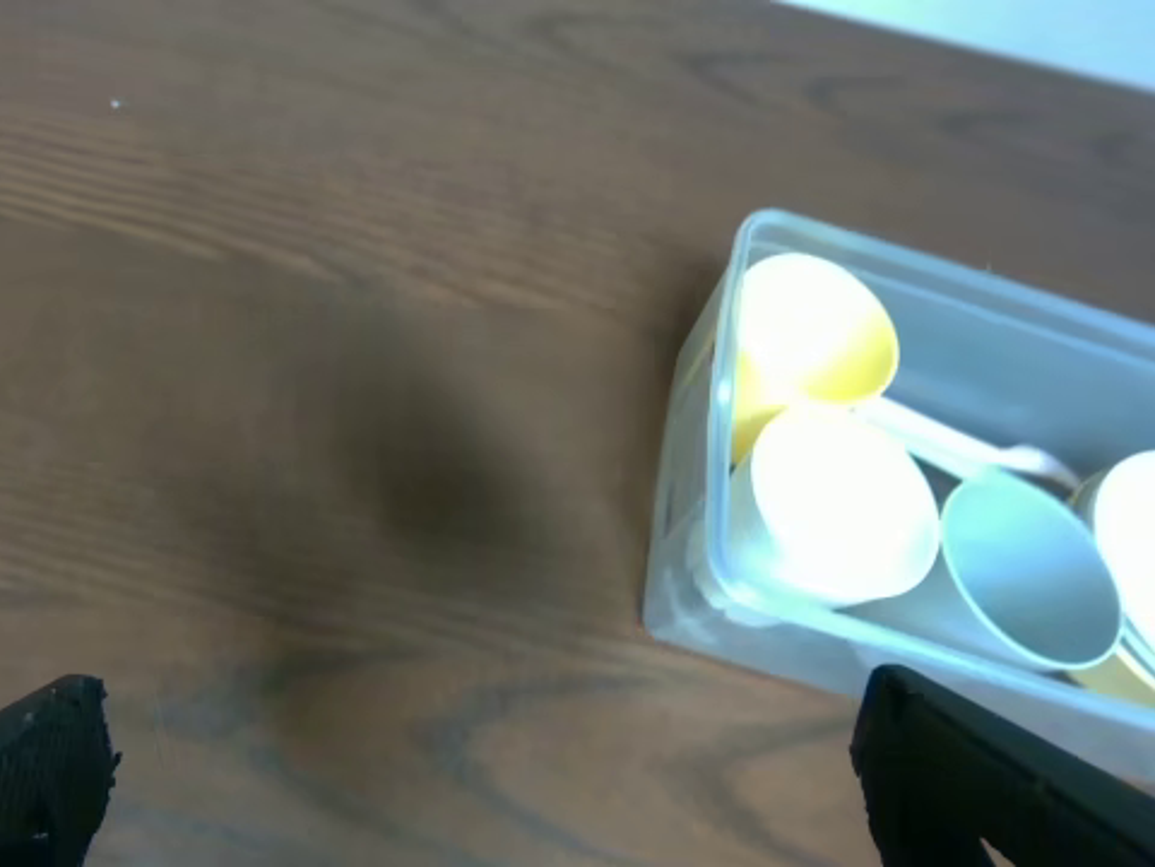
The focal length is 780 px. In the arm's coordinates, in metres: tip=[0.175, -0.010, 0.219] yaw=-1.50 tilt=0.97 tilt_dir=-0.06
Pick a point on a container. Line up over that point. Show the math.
Container: at (1031, 369)
Where the gripper would land: (344, 812)
Error right in the image ≈ 0.316 m
Error up in the image ≈ 0.200 m
Image right, in the arm's axes = (cos(yaw), sin(yaw)) = (cos(-1.50), sin(-1.50)) = (0.071, -0.997)
Image up, in the arm's axes = (-sin(yaw), cos(yaw)) = (0.997, 0.071)
Move = error right · image right + error up · image up = 0.316 · (0.071, -0.997) + 0.200 · (0.997, 0.071) = (0.222, -0.301) m
New position = tip + move = (0.175, -0.010) + (0.222, -0.301) = (0.397, -0.311) m
Length of the move = √(0.222² + (-0.301)²) = 0.374 m
Lined up already (within 0.02 m)? 0.374 ≥ 0.02, so no
